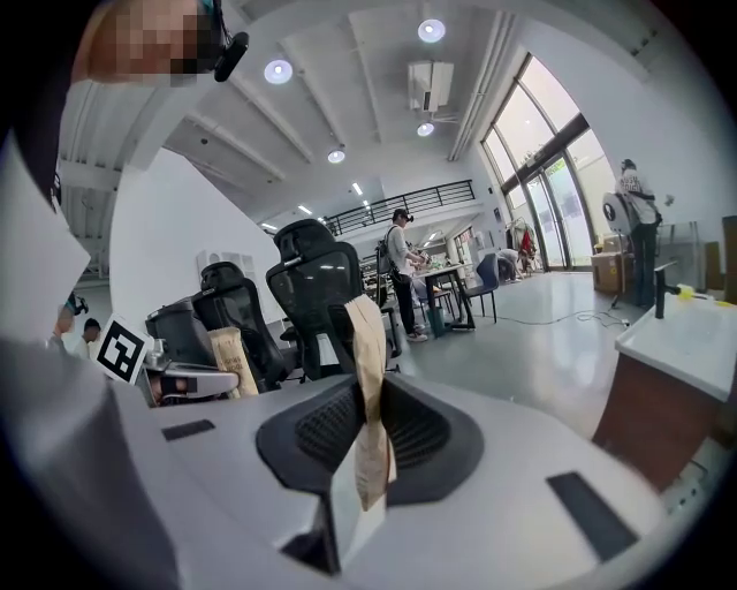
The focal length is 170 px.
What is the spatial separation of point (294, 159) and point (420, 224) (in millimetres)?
5029

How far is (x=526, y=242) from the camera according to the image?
3330 millimetres

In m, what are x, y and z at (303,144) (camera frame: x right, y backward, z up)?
(-2.294, -4.462, 4.801)

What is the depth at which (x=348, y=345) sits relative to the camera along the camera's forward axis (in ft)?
2.72

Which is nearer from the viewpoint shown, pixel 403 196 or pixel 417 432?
pixel 417 432

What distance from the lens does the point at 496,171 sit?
12.394ft

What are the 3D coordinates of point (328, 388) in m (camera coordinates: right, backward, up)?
(-0.022, -0.079, -0.049)

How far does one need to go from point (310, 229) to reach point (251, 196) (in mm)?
7312

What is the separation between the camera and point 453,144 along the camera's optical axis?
4652 millimetres

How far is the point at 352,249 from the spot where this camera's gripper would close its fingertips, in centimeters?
63.7

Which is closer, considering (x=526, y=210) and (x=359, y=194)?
(x=526, y=210)

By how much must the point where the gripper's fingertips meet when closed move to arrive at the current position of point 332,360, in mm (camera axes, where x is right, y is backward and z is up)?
(-187, -668, -272)

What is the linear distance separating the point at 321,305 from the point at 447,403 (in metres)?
0.81

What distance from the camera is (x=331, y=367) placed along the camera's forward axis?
0.78 metres

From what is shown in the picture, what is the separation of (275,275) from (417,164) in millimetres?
6385

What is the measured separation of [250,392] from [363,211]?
634.2 cm

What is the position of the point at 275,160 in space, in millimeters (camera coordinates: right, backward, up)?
(-3354, -4671, 4480)

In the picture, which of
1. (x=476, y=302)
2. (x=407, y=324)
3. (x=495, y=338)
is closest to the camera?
(x=495, y=338)

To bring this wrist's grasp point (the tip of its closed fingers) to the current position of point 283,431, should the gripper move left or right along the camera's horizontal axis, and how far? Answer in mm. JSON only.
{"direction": "left", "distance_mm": 26}

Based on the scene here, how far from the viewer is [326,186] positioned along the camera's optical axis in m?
5.56

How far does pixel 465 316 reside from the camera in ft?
7.32

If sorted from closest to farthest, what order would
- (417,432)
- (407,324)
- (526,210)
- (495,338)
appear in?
1. (417,432)
2. (495,338)
3. (407,324)
4. (526,210)

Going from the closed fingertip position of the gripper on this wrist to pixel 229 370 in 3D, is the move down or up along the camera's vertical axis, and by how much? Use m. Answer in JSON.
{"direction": "down", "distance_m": 0.064}

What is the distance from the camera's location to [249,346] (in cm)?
89.8

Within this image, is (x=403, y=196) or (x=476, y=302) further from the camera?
(x=403, y=196)

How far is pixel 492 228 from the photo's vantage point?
4.72 metres

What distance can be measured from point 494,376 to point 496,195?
5240 millimetres
